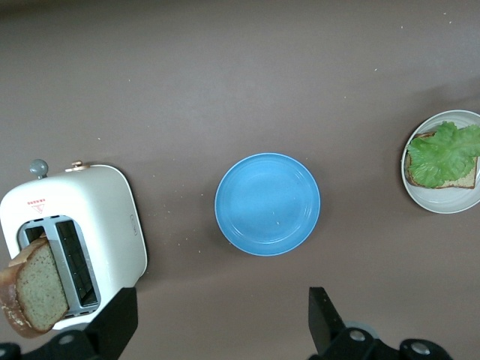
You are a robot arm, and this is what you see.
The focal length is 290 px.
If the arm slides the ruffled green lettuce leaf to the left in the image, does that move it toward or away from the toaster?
toward

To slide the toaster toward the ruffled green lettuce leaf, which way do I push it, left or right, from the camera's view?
right

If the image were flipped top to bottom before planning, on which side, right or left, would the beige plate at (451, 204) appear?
right

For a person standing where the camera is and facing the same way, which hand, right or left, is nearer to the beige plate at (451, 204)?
right

